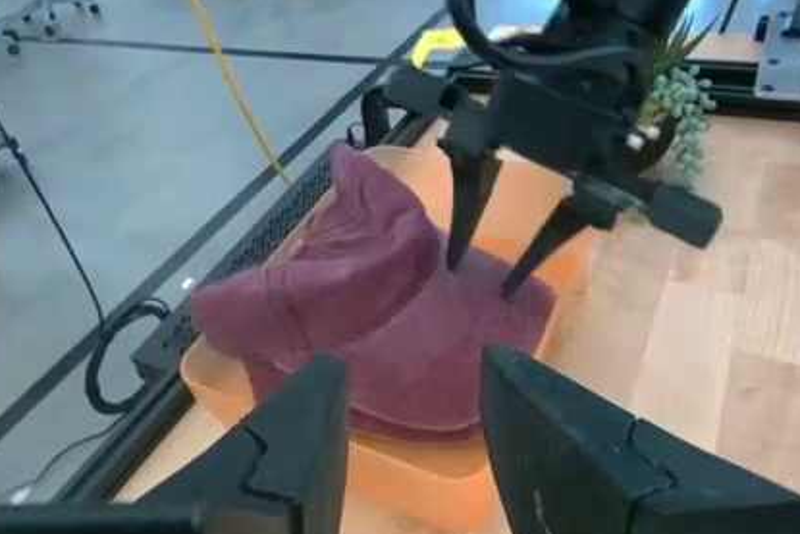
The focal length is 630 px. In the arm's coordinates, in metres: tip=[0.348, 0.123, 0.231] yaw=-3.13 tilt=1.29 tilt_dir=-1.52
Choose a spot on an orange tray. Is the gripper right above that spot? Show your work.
Orange tray: at (401, 467)
Where the gripper would land: below the image
Gap right in the image ≈ -0.013 m
Gap up in the image ≈ 0.096 m
Image right, in the arm's axes = (cos(yaw), sin(yaw)) = (cos(-3.13), sin(-3.13)) = (-1.000, -0.012)
Image up, in the arm's axes = (-sin(yaw), cos(yaw)) = (0.012, -1.000)
Move = gap right * image right + gap up * image up = -0.013 * (-1.000, -0.012) + 0.096 * (0.012, -1.000) = (0.014, -0.096) m
Goal = tip + move = (0.348, 0.123) + (0.014, -0.096) = (0.362, 0.027) m
Distance to move = sqrt(0.014^2 + (-0.096)^2) = 0.097 m
Lined up (within 0.02 m)? 0.097 >= 0.02, so no
